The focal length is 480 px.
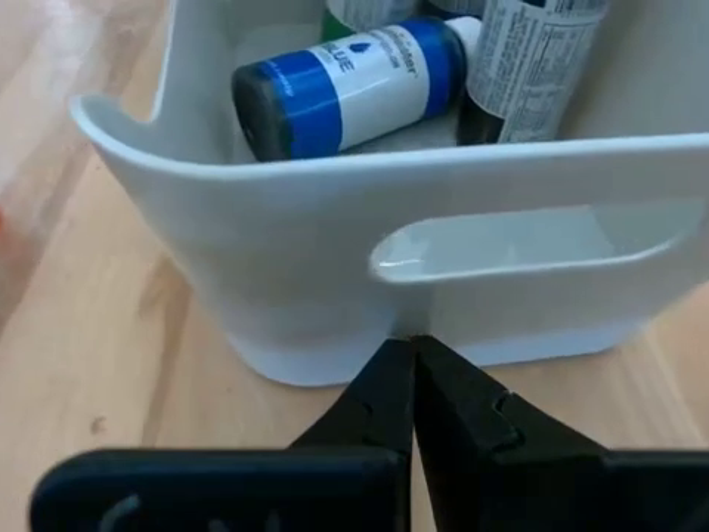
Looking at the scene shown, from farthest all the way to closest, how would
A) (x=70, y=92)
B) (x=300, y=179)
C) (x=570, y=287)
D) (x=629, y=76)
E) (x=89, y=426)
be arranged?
(x=70, y=92)
(x=629, y=76)
(x=89, y=426)
(x=570, y=287)
(x=300, y=179)

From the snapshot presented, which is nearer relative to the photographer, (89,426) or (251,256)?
(251,256)

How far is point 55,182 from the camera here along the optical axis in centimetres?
17.6

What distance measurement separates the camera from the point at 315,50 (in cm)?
16.0

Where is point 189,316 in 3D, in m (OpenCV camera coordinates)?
(-0.049, 0.015, 0.143)

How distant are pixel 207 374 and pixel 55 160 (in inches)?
4.51

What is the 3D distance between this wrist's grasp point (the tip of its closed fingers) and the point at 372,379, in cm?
3.1

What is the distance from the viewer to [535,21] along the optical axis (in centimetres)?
13.7

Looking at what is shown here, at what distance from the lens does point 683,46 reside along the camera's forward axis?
13.1 centimetres

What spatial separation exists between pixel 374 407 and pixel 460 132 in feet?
0.47

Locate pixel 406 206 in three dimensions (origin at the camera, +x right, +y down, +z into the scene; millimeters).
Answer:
(8, -9, 69)

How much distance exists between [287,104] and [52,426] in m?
0.11

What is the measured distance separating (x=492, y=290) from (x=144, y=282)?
0.11 meters

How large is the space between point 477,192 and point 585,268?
0.04m

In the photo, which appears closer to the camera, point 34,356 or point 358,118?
point 34,356

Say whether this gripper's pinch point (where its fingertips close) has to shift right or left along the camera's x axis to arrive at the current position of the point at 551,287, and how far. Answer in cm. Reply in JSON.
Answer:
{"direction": "right", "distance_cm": 2.9}

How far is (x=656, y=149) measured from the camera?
6.6 centimetres

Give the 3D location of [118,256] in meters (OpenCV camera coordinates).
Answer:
(-0.077, -0.003, 0.156)

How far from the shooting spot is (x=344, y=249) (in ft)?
0.25

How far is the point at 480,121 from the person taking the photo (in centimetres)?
17.0

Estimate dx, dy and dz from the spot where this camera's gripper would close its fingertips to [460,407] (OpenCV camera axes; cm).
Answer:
(0.3, 0.2, -3.9)

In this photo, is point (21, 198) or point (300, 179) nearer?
point (300, 179)

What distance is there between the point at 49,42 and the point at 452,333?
24.9cm

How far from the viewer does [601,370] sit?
13.8 cm

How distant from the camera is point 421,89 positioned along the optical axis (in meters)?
0.17

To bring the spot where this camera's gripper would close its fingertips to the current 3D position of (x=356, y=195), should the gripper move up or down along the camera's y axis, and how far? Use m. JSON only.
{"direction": "up", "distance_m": 0.028}

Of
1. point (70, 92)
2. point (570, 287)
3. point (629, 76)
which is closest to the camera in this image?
point (570, 287)
